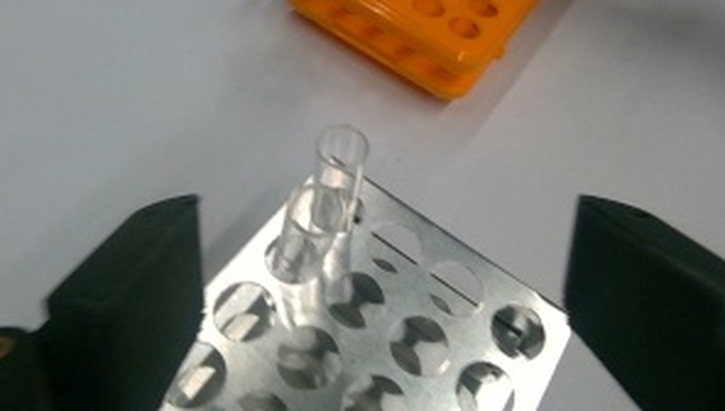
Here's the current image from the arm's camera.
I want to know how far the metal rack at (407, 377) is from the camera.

Its depth is about 157 mm.

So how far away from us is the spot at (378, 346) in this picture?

The spot at (378, 346) sits about 160 mm away.

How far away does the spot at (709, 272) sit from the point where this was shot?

Estimated at 73 mm.

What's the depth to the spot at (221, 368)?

The depth is 148 mm.

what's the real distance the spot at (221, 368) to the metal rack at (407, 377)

Approximately 54 mm.

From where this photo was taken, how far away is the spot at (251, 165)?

That's 269 mm.

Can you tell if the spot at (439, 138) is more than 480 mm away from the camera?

no

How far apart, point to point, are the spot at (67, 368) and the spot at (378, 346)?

106 mm

